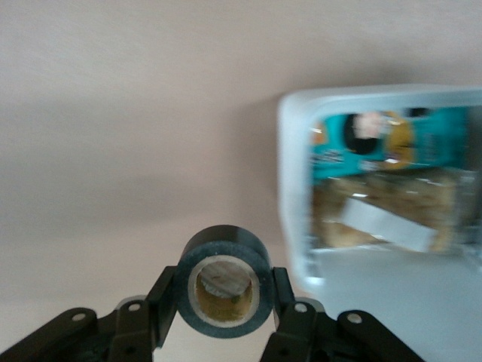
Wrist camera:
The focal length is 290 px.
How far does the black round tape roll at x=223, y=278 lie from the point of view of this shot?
approx. 15.5 cm
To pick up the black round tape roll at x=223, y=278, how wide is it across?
approx. 4.8 cm
